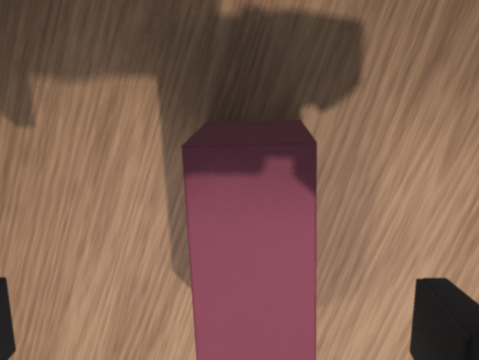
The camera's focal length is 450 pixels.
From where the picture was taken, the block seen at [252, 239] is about 138mm away.
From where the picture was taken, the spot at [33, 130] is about 193mm away.
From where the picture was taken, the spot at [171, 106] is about 188mm away.
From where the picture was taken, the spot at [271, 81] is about 183mm away.
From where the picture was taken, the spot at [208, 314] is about 145mm away.
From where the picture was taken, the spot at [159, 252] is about 204mm away.
